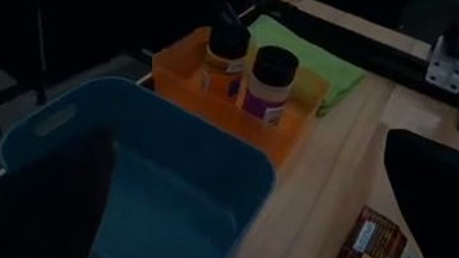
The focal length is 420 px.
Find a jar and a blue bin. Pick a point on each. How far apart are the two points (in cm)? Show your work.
Jar: pixel (275, 62), depth ≈ 43.5 cm
Blue bin: pixel (192, 185), depth ≈ 42.0 cm
Offset in the image plane ≈ 15.0 cm
Depth offset = 43.5 − 42.0 = 1.5 cm
Total distance = √(offset in the image plane² + depth offset²) = √(15.0² + 1.5²) = 15.1 cm
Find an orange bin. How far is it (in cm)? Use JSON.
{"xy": [178, 61], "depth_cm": 52.2}
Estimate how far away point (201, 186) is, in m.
0.415
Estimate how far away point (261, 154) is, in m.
0.365
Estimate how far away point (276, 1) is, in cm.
79.3
